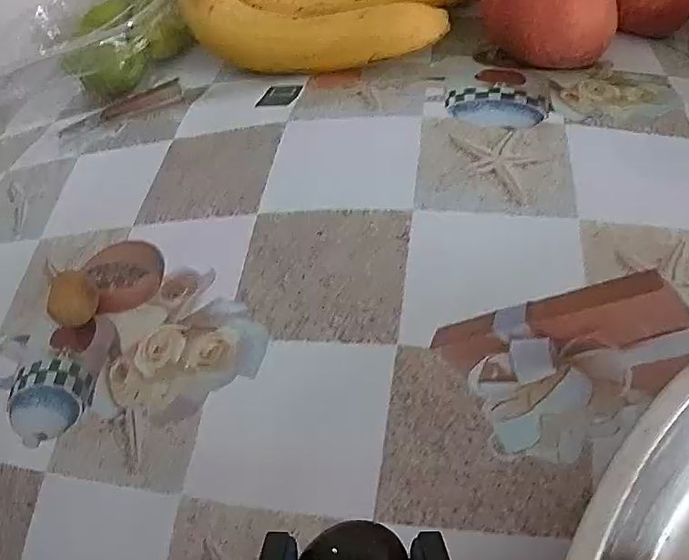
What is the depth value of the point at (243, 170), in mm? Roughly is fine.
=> Around 260 mm
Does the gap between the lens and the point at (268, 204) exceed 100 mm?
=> Yes
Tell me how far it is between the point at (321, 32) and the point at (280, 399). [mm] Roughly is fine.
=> Around 201 mm
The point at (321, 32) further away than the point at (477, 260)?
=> Yes
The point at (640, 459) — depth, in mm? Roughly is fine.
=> Around 120 mm
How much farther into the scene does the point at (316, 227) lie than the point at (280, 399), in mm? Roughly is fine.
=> Around 43 mm
